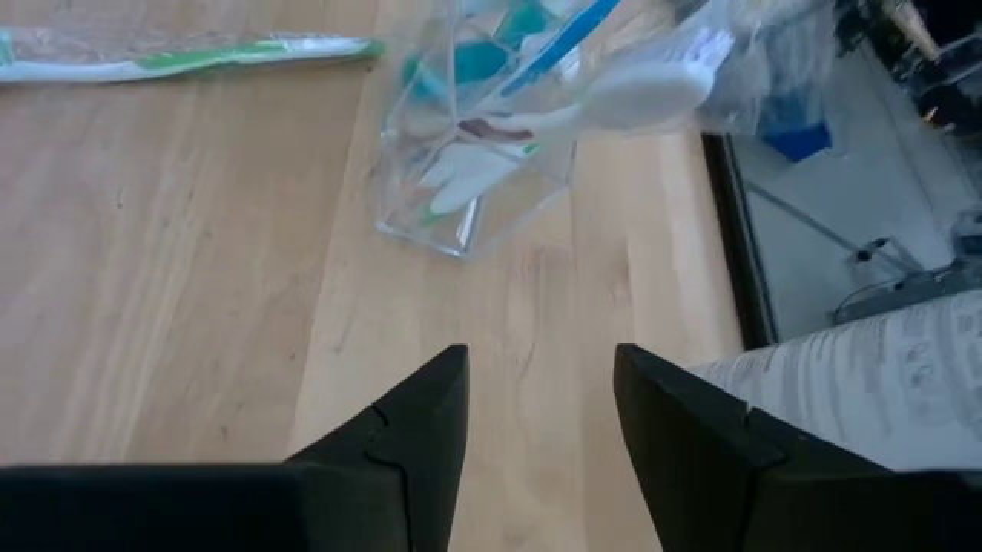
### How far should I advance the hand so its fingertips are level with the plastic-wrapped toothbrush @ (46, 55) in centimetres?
about 10.4cm

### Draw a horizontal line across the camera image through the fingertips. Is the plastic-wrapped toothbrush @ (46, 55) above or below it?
above

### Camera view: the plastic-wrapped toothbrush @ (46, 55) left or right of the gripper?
left

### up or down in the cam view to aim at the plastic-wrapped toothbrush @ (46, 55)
up

